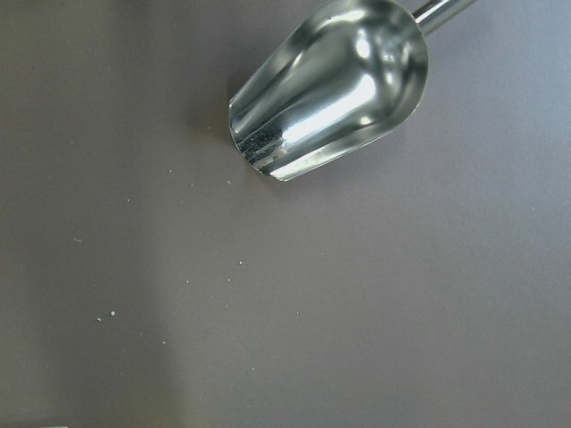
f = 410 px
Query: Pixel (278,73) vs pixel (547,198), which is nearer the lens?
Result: pixel (278,73)
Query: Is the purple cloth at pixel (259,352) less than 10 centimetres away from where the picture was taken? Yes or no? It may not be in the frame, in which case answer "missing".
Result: missing
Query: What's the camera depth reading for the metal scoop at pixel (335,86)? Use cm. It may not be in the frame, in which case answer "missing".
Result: 29.3
